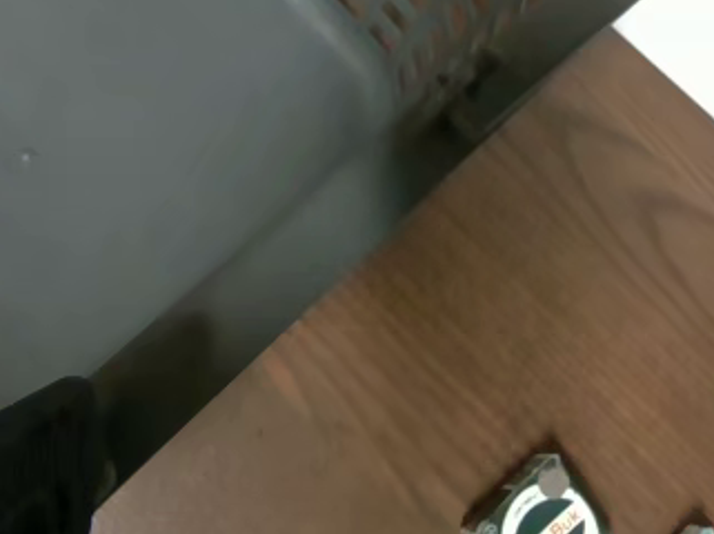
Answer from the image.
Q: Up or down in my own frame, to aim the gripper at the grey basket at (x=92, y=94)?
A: down
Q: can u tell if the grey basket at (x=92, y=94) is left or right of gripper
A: left
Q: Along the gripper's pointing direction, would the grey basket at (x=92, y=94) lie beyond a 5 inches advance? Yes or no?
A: yes
